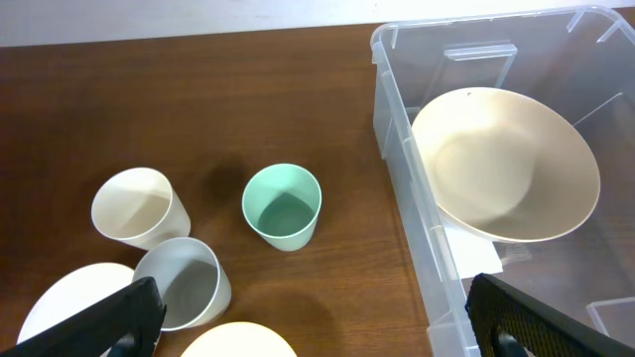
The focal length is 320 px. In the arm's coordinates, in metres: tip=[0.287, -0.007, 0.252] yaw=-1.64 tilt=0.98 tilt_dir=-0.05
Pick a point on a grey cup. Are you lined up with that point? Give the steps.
Grey cup: pixel (184, 283)
Going straight down, the gripper lands at: (321, 344)
Gap right in the picture ≈ -0.148 m
Gap up in the picture ≈ 0.056 m
Picture right, in the arm's axes = (cos(yaw), sin(yaw)) = (cos(-1.64), sin(-1.64)) = (-0.069, -0.998)
Picture up, in the arm's axes = (-sin(yaw), cos(yaw)) = (0.998, -0.069)
Move = gap right · picture right + gap up · picture up = -0.148 · (-0.069, -0.998) + 0.056 · (0.998, -0.069) = (0.066, 0.144) m
New position = tip + move = (0.287, -0.007) + (0.066, 0.144) = (0.353, 0.137) m
Distance to move = √(0.066² + 0.144²) = 0.158 m
Lined up (within 0.02 m)? 0.158 ≥ 0.02, so no
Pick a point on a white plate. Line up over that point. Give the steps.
White plate: pixel (55, 307)
Going straight down, the gripper lands at: (321, 344)
Gap right in the picture ≈ -0.261 m
Gap up in the picture ≈ 0.026 m
Picture right, in the arm's axes = (cos(yaw), sin(yaw)) = (cos(-1.64), sin(-1.64)) = (-0.069, -0.998)
Picture up, in the arm's axes = (-sin(yaw), cos(yaw)) = (0.998, -0.069)
Move = gap right · picture right + gap up · picture up = -0.261 · (-0.069, -0.998) + 0.026 · (0.998, -0.069) = (0.044, 0.259) m
New position = tip + move = (0.287, -0.007) + (0.044, 0.259) = (0.331, 0.252) m
Distance to move = √(0.044² + 0.259²) = 0.263 m
Already lined up (within 0.02 m)? 0.263 ≥ 0.02, so no
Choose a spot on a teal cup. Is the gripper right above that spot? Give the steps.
Teal cup: pixel (283, 206)
Going straight down, the gripper lands at: (321, 344)
Gap right in the picture ≈ -0.046 m
Gap up in the picture ≈ 0.145 m
Picture right, in the arm's axes = (cos(yaw), sin(yaw)) = (cos(-1.64), sin(-1.64)) = (-0.069, -0.998)
Picture up, in the arm's axes = (-sin(yaw), cos(yaw)) = (0.998, -0.069)
Move = gap right · picture right + gap up · picture up = -0.046 · (-0.069, -0.998) + 0.145 · (0.998, -0.069) = (0.148, 0.036) m
New position = tip + move = (0.287, -0.007) + (0.148, 0.036) = (0.435, 0.029) m
Distance to move = √(0.148² + 0.036²) = 0.152 m
Lined up (within 0.02 m)? 0.152 ≥ 0.02, so no
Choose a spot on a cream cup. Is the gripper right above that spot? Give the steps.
Cream cup: pixel (139, 206)
Going straight down, the gripper lands at: (321, 344)
Gap right in the picture ≈ -0.207 m
Gap up in the picture ≈ 0.134 m
Picture right, in the arm's axes = (cos(yaw), sin(yaw)) = (cos(-1.64), sin(-1.64)) = (-0.069, -0.998)
Picture up, in the arm's axes = (-sin(yaw), cos(yaw)) = (0.998, -0.069)
Move = gap right · picture right + gap up · picture up = -0.207 · (-0.069, -0.998) + 0.134 · (0.998, -0.069) = (0.148, 0.197) m
New position = tip + move = (0.287, -0.007) + (0.148, 0.197) = (0.435, 0.190) m
Distance to move = √(0.148² + 0.197²) = 0.246 m
Lined up (within 0.02 m)? 0.246 ≥ 0.02, so no
